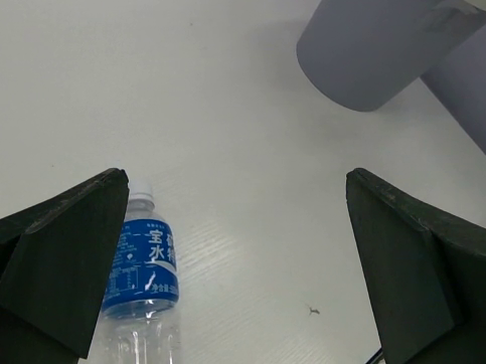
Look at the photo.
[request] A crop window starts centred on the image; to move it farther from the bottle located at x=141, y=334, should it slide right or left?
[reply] right
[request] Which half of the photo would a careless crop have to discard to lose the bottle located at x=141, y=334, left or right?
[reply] left
